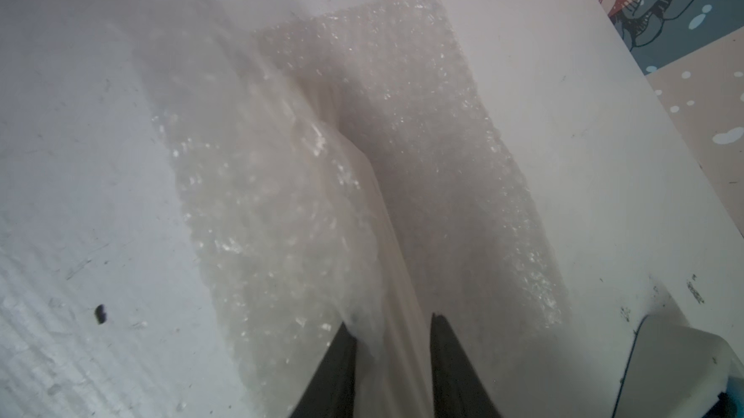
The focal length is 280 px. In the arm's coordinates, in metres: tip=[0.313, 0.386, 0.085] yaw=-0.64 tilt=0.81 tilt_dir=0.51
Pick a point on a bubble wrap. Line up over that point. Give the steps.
Bubble wrap: pixel (376, 56)
Where the gripper would land: (344, 298)
Offset right in the picture ≈ 0.013 m
Offset up in the picture ≈ 0.147 m
Picture right, in the arm's axes = (cos(yaw), sin(yaw)) = (cos(-0.64), sin(-0.64)) = (0.802, -0.597)
Picture up, in the arm's axes = (-sin(yaw), cos(yaw)) = (0.597, 0.802)
Move = offset right × picture right + offset up × picture up = 0.013 × (0.802, -0.597) + 0.147 × (0.597, 0.802) = (0.098, 0.110) m
Target = tip + move = (0.313, 0.386) + (0.098, 0.110) = (0.411, 0.496) m
Distance to move = √(0.098² + 0.110²) = 0.147 m
Lined up before the move (within 0.02 m)? 0.147 ≥ 0.02, so no
